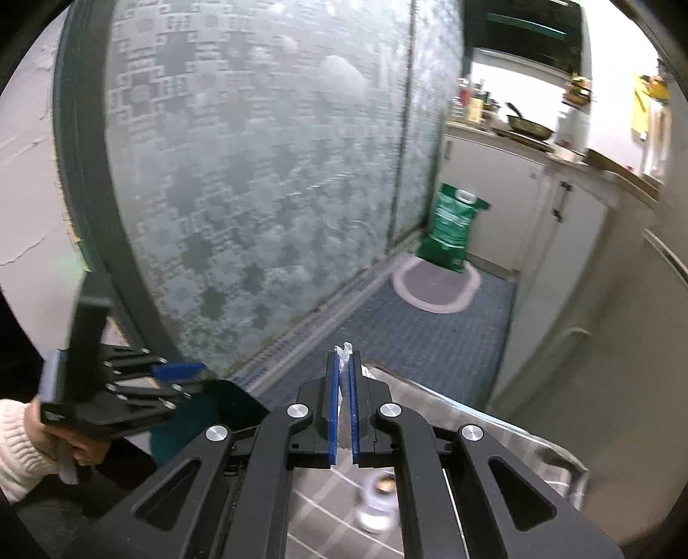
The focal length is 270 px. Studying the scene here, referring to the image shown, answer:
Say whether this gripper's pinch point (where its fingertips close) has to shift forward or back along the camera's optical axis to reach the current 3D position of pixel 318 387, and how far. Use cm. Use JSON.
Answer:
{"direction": "back", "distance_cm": 3.4}

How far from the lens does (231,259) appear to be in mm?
488

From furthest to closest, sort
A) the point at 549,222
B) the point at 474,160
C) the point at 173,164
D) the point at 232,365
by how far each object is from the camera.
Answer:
1. the point at 474,160
2. the point at 549,222
3. the point at 232,365
4. the point at 173,164

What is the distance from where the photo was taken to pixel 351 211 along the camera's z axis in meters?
0.772

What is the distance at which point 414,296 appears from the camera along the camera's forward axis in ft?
3.680

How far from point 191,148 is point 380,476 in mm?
491

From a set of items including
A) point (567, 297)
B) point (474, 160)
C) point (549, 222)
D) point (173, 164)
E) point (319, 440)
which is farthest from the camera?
point (474, 160)

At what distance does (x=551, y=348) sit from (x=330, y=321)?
695 millimetres

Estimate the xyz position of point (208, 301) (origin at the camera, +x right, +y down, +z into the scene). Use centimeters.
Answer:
(-27.0, 2.2, 47.9)

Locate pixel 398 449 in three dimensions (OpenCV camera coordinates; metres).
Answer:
(0.016, 0.046, 0.065)

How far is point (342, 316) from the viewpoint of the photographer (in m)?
0.961

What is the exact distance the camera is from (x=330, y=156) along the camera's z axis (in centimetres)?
58.8

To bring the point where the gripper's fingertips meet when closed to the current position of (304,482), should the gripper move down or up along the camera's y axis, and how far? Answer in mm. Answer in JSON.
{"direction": "down", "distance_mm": 125}

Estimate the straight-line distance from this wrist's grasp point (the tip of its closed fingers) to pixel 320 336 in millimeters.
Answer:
774

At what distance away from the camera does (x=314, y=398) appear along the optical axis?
8.8 centimetres

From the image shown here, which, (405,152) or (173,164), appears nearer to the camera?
(173,164)

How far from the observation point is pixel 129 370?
0.594 ft

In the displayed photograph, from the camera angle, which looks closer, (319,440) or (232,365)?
(319,440)

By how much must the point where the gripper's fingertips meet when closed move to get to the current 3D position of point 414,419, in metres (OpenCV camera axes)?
(0.021, 0.004, -0.056)

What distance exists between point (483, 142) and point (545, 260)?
68.7 centimetres

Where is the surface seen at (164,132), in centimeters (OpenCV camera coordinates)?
(-26.3, -23.1, 26.7)

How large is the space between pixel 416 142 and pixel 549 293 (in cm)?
84.4

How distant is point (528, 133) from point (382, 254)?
109.0 centimetres

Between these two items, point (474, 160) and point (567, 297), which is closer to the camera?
point (567, 297)

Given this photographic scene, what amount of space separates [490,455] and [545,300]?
2.291 feet

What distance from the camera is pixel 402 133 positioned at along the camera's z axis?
32.05 inches

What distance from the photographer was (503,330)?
3.182 feet
